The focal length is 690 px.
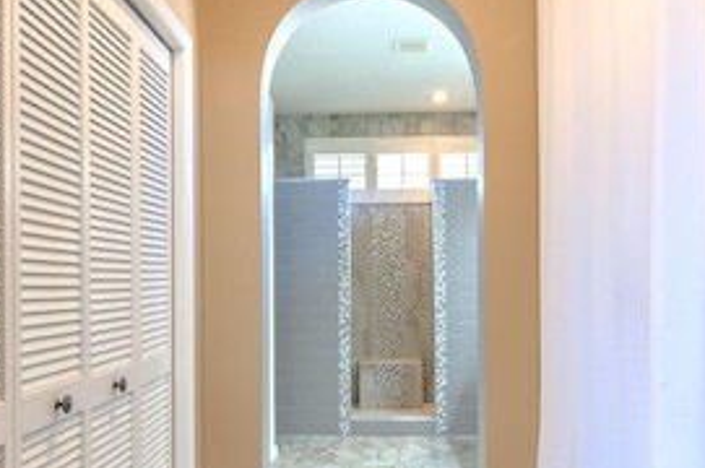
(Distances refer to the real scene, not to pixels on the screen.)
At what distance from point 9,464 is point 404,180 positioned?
5.44 meters

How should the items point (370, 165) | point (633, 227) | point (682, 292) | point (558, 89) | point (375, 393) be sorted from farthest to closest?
point (370, 165) > point (375, 393) > point (558, 89) > point (633, 227) > point (682, 292)

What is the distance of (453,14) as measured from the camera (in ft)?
9.33

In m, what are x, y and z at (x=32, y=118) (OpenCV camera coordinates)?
(-0.70, -0.24, 1.54)

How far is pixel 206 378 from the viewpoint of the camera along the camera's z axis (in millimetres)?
2710

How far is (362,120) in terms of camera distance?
6.61 metres

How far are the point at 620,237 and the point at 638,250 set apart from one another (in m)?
0.09

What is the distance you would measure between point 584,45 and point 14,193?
1.71m

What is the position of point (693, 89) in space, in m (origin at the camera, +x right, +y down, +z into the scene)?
(0.73, -0.30, 1.55)

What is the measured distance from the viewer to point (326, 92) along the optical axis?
5.98 metres

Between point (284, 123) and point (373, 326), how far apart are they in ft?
6.83

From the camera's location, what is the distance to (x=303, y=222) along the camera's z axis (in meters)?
5.42

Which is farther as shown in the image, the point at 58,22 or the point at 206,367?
the point at 206,367

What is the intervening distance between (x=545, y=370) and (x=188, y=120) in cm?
161

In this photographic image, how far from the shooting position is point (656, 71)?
1.63 m

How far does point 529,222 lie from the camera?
107 inches

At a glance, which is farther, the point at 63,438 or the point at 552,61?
the point at 552,61

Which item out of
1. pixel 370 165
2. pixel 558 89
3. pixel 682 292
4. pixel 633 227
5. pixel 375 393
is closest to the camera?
pixel 682 292

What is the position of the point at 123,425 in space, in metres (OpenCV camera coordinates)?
(-0.67, 0.57, 1.97)

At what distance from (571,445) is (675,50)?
1337 millimetres

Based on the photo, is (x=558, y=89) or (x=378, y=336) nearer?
(x=558, y=89)

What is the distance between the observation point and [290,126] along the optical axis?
656 centimetres

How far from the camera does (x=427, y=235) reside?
5.88 metres
